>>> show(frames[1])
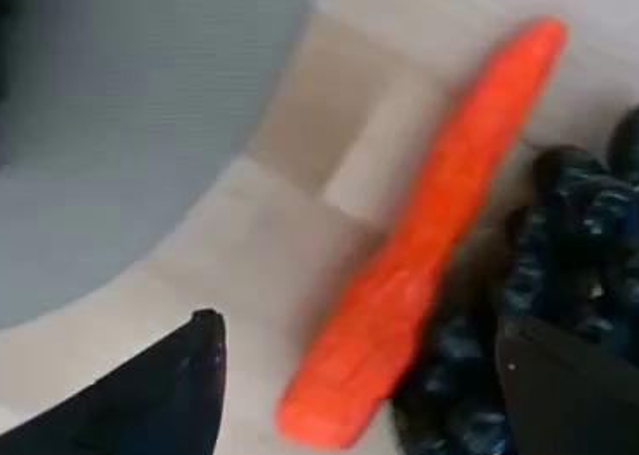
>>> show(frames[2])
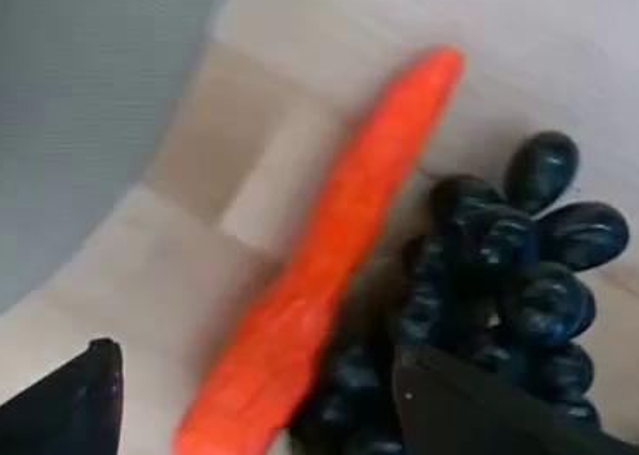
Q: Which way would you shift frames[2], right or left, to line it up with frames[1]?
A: Right
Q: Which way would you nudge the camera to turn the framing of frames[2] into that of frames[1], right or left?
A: Left
